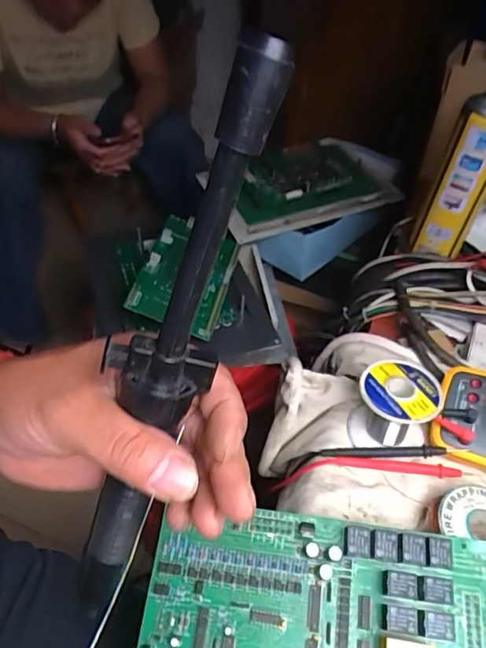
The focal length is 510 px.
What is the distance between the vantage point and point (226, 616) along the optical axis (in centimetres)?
32.9

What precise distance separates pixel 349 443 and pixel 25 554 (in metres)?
0.329

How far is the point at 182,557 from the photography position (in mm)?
345

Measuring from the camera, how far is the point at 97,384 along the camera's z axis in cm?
22.7

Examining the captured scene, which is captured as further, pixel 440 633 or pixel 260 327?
pixel 260 327

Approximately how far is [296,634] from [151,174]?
1.149 metres

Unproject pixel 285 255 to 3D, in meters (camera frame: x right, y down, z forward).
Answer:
(0.070, -0.113, 0.838)

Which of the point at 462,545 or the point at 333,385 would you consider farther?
the point at 333,385

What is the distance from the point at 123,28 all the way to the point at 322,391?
0.978 m

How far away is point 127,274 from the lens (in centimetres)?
75.0

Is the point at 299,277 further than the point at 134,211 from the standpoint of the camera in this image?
No

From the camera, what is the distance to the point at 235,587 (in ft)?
1.105

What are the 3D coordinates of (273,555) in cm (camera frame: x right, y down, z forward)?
(2.1, 15.8, 34.5)

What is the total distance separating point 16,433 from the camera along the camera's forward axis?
0.731ft

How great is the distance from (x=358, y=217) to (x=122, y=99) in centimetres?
72.9

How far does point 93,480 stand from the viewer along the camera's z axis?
0.261 meters

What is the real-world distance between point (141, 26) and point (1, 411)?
1.087 metres

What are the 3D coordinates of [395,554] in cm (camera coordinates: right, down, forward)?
(10.1, 15.3, 33.5)

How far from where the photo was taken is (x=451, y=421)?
1.400ft

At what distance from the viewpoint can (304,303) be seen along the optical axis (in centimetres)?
91.3

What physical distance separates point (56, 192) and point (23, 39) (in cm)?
42.3

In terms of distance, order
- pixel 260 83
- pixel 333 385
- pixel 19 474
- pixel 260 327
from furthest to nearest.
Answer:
pixel 260 327
pixel 333 385
pixel 19 474
pixel 260 83

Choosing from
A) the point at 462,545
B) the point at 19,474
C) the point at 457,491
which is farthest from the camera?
the point at 457,491
